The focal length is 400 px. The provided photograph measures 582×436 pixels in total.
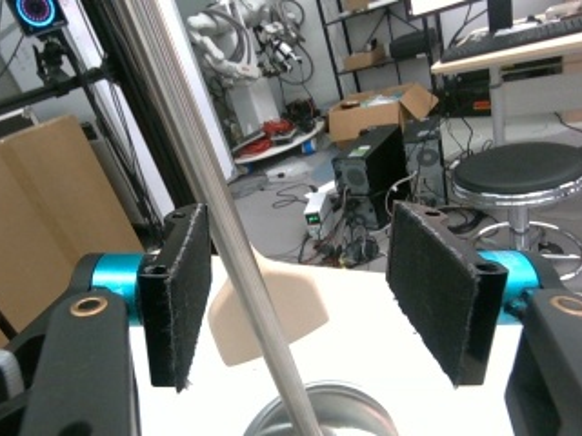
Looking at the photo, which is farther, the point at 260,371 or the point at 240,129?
the point at 240,129

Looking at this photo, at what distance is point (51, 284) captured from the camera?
181.2 cm

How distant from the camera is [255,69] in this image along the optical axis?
2.919 m

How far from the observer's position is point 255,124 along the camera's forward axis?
3123 mm

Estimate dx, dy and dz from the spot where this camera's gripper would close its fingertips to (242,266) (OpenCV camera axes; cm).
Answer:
(-2.7, 2.1, 10.9)

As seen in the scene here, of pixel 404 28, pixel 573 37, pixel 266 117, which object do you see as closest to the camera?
pixel 573 37

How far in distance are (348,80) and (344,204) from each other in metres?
1.784

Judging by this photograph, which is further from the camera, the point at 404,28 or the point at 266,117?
the point at 266,117

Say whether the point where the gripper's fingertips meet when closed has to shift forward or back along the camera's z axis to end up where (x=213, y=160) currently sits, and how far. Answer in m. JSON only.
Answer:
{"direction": "forward", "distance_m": 0.089}

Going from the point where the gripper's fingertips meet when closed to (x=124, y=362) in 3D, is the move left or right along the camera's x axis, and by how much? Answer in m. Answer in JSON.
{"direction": "left", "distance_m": 0.022}

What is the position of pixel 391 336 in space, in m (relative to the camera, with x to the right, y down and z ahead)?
(0.101, 0.120, 0.409)

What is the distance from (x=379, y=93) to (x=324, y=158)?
1.901ft

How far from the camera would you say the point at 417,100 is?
260.3cm

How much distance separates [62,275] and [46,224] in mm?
265

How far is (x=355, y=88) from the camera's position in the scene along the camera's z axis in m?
3.256

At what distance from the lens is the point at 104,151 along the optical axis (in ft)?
6.803

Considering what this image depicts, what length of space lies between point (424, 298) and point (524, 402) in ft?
0.084

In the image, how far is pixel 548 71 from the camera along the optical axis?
1.639 meters

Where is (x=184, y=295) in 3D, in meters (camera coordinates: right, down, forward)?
(-0.021, 0.015, 0.076)

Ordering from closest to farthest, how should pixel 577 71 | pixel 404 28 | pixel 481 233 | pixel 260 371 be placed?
pixel 260 371
pixel 481 233
pixel 577 71
pixel 404 28

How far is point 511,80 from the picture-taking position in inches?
67.20

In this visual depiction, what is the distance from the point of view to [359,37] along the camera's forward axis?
3050 mm

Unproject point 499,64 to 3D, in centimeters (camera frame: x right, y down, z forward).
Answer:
(65.5, -48.7, 129.7)

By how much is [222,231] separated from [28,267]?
1.931m

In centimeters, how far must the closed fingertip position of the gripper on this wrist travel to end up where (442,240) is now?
4.4

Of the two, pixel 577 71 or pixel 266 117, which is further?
pixel 266 117

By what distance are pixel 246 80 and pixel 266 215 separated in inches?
46.20
